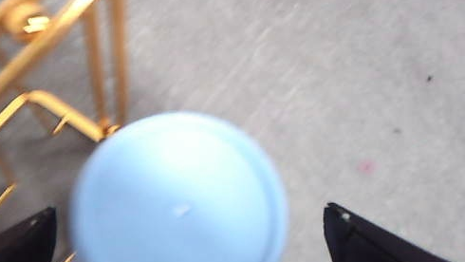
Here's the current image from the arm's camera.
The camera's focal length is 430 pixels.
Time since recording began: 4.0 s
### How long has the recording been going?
4.0 s

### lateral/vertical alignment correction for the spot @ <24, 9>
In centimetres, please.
left 6.5 centimeters, up 5.7 centimeters

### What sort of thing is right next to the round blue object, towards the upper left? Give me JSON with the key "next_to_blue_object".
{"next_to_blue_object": "a gold-coloured wire frame"}

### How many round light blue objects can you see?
Just one

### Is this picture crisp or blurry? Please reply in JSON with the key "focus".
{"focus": "blurry"}

